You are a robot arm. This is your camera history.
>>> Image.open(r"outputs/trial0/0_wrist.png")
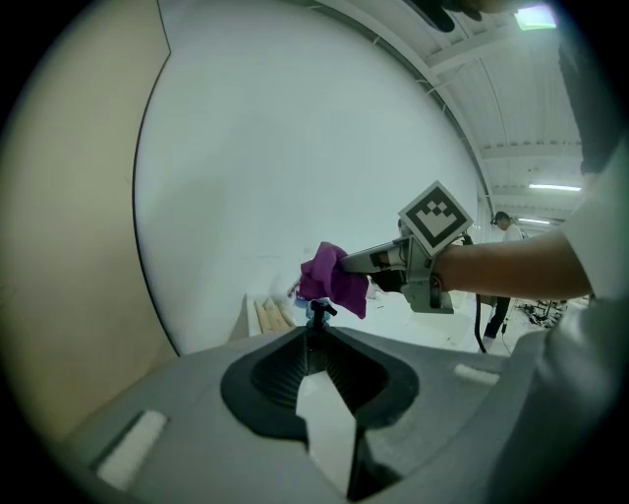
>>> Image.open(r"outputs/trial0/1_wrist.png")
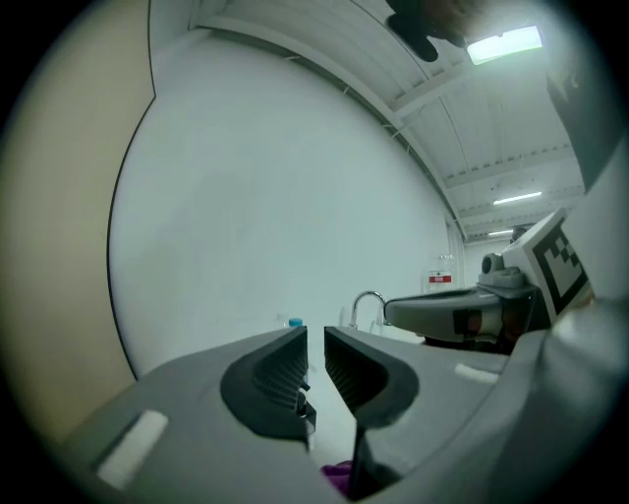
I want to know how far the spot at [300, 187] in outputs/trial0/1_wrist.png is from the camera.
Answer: 60.8 cm.
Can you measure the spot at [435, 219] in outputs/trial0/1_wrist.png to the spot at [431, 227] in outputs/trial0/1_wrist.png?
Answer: 39.7 cm.
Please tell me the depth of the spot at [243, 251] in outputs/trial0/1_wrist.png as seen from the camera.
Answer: 45.5 cm.
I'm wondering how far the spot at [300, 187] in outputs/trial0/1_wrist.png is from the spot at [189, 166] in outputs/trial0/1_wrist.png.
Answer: 43.6 cm.
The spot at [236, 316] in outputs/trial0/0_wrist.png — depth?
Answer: 44.7 cm.
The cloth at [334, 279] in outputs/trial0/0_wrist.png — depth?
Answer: 23.6 cm.
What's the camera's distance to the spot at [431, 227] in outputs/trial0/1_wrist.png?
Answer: 163.7 cm.
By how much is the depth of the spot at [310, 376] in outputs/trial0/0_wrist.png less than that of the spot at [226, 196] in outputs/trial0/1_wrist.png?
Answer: 21.2 cm.
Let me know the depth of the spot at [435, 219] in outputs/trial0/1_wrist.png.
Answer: 185.2 cm.
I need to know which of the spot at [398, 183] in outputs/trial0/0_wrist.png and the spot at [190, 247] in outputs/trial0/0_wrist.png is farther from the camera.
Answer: The spot at [398, 183] in outputs/trial0/0_wrist.png.
